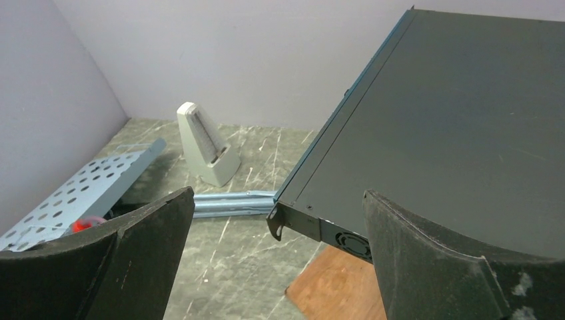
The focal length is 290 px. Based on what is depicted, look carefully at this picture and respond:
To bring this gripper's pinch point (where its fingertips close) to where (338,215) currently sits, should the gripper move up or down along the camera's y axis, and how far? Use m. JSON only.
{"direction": "down", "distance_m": 0.028}

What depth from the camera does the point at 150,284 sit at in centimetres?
10.4

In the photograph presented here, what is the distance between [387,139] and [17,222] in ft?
2.903

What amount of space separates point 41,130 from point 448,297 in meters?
0.955

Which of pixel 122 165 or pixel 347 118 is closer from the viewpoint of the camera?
pixel 347 118

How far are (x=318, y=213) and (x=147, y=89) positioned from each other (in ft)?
2.698

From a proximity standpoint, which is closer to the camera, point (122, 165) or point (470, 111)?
point (470, 111)

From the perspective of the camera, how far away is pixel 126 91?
2.988 feet

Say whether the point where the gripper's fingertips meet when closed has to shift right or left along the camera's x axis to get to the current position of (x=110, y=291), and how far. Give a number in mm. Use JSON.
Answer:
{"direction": "left", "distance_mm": 44}

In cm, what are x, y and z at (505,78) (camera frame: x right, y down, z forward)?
(25.7, -9.5, 33.7)

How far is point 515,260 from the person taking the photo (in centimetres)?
5.7

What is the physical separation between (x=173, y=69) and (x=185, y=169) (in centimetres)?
27.8

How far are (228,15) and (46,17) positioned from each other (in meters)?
0.493

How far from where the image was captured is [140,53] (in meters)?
0.788

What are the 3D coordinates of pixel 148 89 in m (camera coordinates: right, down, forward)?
(-0.424, -0.211, 0.879)

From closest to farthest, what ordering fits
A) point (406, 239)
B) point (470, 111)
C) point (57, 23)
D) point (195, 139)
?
1. point (406, 239)
2. point (470, 111)
3. point (195, 139)
4. point (57, 23)

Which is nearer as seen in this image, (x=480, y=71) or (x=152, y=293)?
(x=152, y=293)

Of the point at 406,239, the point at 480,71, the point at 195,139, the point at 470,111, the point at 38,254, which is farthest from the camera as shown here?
the point at 195,139

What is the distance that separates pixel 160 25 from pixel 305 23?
368mm

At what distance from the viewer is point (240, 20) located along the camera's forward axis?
0.644 m

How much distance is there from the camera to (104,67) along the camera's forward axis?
861mm

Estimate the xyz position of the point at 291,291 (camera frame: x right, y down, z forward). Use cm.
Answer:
(0.7, 22.9, 49.9)

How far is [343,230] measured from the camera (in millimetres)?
236

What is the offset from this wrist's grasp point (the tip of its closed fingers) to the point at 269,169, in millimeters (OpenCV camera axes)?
(-40, 7, 575)

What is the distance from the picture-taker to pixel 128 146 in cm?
87.0

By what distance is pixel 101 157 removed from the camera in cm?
85.1

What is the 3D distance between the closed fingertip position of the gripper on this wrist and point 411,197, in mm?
148
